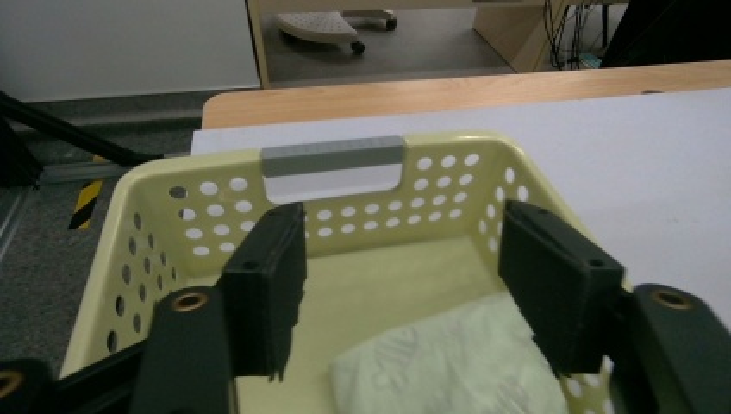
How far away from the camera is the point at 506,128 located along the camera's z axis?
1.206ft

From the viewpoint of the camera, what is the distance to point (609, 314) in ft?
0.230

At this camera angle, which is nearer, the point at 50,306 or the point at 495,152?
the point at 495,152

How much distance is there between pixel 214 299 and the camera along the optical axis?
6.7cm

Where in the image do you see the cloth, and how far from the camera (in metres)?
(440, 366), 0.179 metres

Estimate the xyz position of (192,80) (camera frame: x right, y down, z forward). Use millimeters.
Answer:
(-596, -435, 1276)

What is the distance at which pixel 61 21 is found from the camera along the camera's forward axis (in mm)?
1036

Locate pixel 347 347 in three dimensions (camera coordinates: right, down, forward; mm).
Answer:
(-11, 79, 211)

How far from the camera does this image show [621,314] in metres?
0.068

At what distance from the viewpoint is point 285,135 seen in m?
0.336

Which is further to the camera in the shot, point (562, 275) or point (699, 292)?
point (699, 292)

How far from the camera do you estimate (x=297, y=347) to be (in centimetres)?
20.9

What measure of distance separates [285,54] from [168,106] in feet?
1.965

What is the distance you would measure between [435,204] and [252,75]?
4.139 ft

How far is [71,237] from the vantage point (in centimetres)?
96.0

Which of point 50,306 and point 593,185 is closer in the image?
point 593,185

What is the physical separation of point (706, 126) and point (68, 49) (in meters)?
1.462

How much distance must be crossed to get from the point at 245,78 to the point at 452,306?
1310 millimetres
